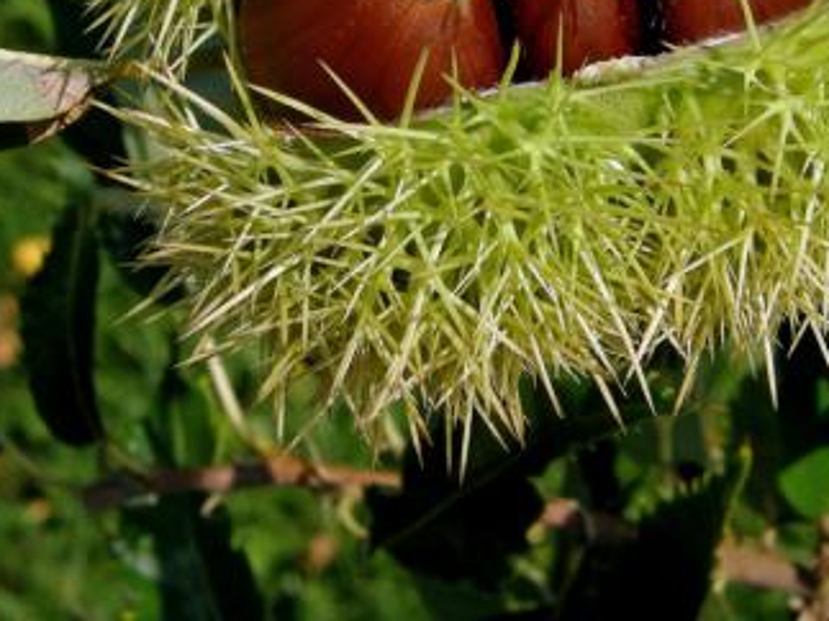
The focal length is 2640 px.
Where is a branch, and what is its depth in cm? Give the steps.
Pixel: (232, 481)
Endpoints: (80, 491), (396, 473)
Span in pixels = √((396 − 80)² + (491 − 473)²) = 317 px
Actual span ≈ 4.3 cm
Depth = focal length × actual span / span in pixels = 2640 × 4.3 / 317 = 35.8 cm
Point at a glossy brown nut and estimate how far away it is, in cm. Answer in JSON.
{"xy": [373, 3], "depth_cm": 26.6}
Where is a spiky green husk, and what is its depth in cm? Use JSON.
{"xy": [606, 144], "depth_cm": 26.1}
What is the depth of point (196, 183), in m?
0.269
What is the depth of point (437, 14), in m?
0.265
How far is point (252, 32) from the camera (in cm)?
27.4
